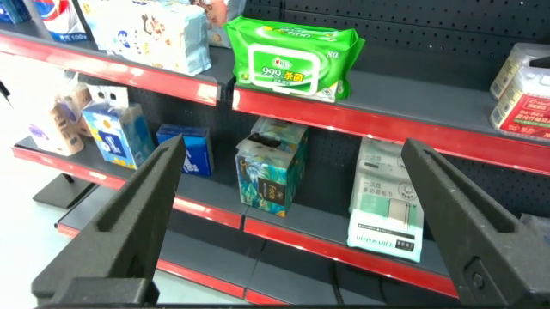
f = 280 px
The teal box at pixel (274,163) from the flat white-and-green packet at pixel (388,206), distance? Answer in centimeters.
31.0 centimeters

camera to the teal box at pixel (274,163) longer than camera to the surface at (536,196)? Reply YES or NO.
NO

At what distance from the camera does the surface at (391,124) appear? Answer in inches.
17.7 inches

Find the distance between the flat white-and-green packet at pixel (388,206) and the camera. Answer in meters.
0.704 meters

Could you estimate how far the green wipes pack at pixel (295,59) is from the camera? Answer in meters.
0.422 meters

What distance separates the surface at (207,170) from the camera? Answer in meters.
0.830 meters

